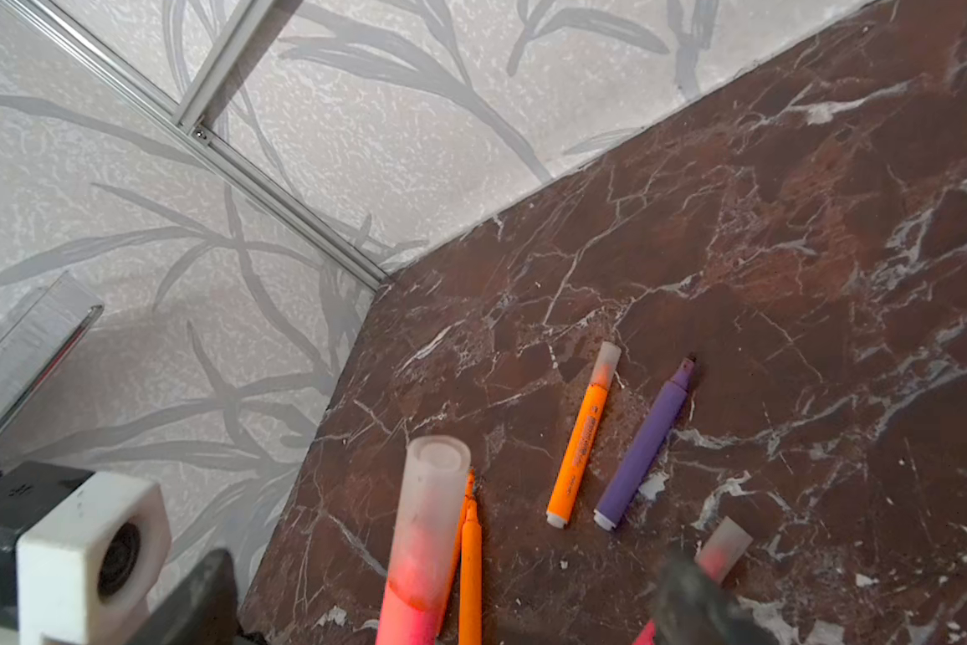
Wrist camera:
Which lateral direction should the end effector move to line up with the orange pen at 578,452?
right
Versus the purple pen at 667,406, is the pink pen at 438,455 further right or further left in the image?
left
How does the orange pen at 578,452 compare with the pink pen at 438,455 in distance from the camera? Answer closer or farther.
farther
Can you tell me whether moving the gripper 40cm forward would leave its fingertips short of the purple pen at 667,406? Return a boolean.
false
